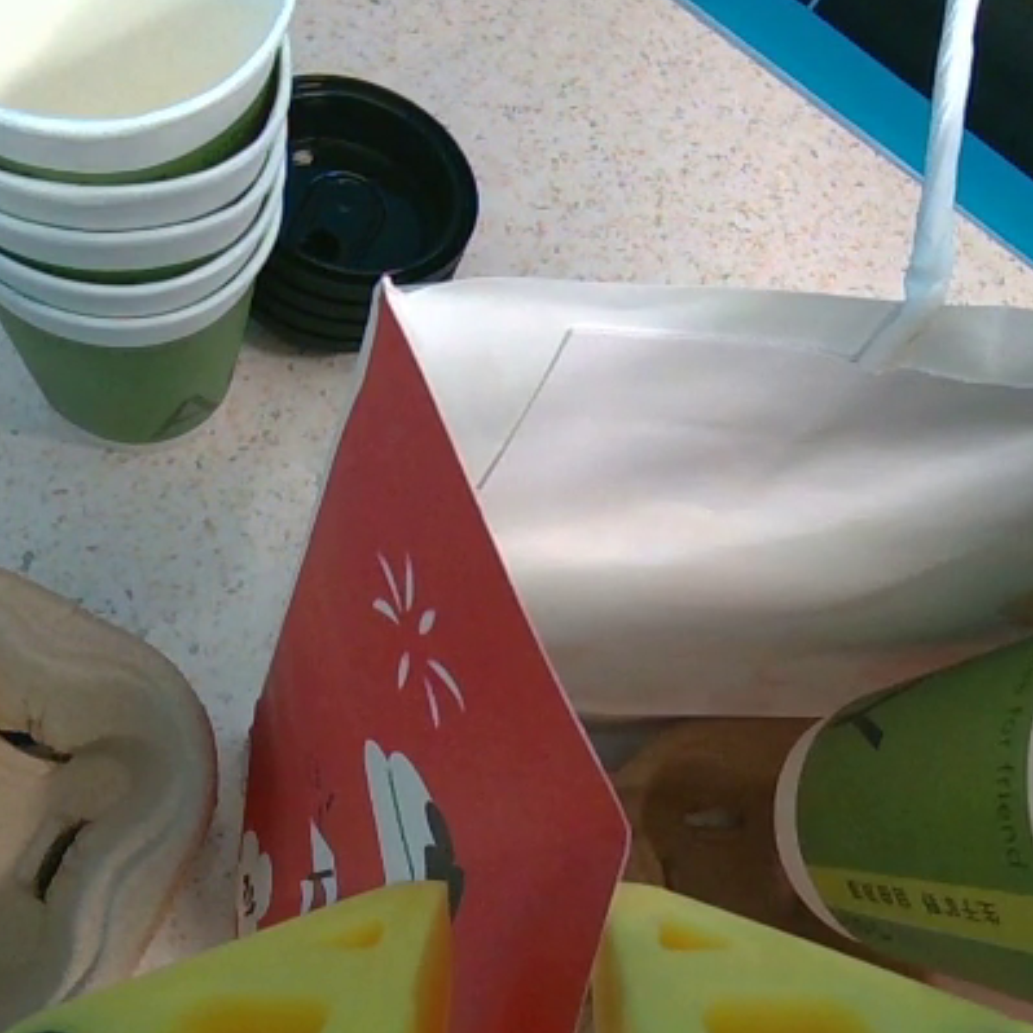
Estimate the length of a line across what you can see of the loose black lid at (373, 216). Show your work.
Physical size ≈ 9.3 cm
Endpoints: (349, 347), (396, 95)
Size in the image = sqrt((396 - 349)^2 + (347 - 95)^2) = 256 px
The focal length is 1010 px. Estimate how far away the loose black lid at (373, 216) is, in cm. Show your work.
Distance from the camera = focal length * physical size / size in the image = 1010 * 9.3 / 256 = 36.7 cm
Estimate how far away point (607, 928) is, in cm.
8.2
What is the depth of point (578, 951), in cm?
8.4
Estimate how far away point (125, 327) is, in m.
0.249
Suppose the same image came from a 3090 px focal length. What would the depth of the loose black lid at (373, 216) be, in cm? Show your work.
Distance from the camera = focal length * physical size / size in the image = 3090 * 9.3 / 256 = 112.3 cm
